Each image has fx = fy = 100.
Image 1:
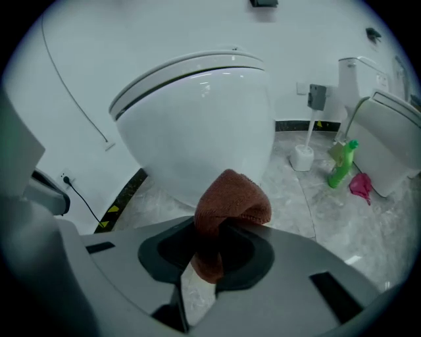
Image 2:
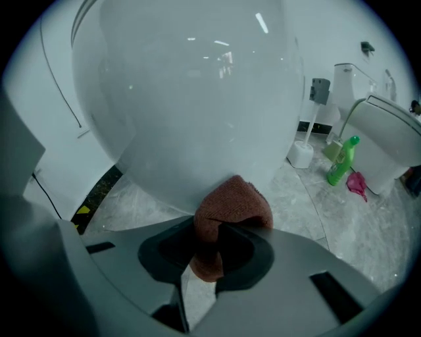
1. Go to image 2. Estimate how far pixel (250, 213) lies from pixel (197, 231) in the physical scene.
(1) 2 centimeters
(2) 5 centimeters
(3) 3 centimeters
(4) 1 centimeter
(2)
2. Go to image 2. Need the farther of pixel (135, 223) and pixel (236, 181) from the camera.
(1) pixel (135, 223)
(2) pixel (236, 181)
(1)
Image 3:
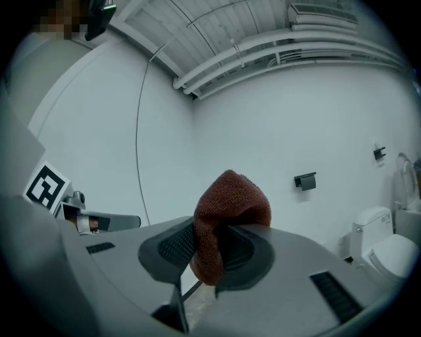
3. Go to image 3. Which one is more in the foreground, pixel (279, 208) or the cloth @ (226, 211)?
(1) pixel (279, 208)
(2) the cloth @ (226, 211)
(2)
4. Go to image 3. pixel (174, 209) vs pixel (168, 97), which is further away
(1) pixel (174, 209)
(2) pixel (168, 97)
(2)
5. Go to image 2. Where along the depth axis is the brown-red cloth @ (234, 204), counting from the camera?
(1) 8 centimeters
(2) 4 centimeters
(1)
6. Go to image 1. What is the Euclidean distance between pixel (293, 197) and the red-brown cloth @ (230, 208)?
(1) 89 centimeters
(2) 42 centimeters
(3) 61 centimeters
(2)
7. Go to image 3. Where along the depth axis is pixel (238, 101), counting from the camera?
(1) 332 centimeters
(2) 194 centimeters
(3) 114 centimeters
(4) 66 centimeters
(3)
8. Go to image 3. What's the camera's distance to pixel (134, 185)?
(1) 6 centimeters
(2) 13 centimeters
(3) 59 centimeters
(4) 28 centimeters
(3)
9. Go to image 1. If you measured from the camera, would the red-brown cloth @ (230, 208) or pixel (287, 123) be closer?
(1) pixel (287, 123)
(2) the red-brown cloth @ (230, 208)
(2)
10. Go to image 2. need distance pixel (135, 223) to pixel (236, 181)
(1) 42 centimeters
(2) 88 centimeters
(1)
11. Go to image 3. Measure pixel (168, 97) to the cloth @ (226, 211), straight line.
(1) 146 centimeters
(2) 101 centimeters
(1)
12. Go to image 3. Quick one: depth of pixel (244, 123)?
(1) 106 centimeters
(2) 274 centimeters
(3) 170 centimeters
(1)
